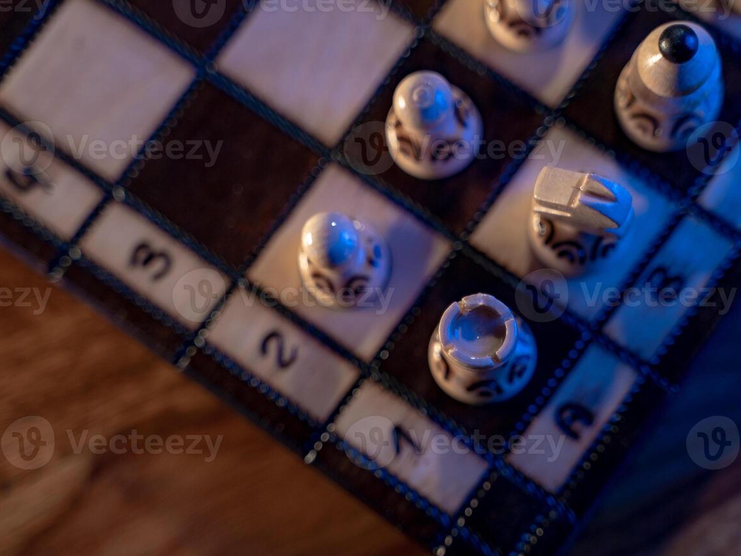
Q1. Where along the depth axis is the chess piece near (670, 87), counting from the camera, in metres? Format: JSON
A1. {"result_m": 0.210}

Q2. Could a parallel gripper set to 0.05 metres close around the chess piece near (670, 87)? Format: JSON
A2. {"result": true}

